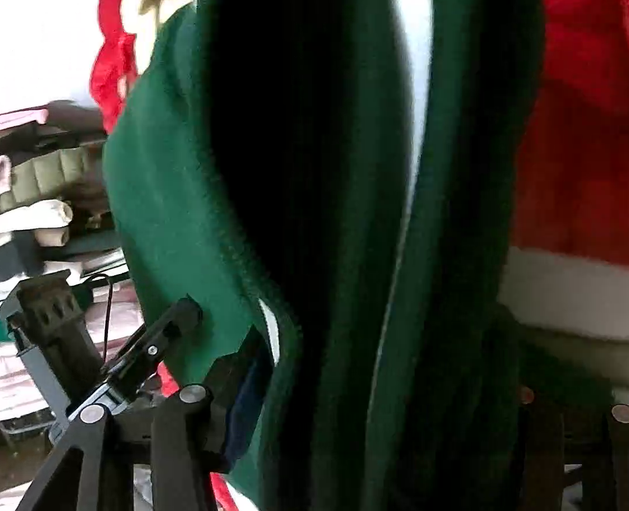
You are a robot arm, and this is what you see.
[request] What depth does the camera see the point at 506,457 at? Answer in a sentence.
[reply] The point at 506,457 sits 56mm from the camera.
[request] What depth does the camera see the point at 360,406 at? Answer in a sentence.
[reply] The point at 360,406 sits 68mm from the camera.
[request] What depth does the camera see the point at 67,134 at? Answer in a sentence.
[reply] The point at 67,134 sits 1141mm from the camera.
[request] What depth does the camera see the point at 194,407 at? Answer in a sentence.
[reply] The point at 194,407 sits 77mm from the camera.
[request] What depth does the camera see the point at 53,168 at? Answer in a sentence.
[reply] The point at 53,168 sits 1061mm from the camera.
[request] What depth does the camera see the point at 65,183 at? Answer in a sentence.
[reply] The point at 65,183 sits 1073mm from the camera.
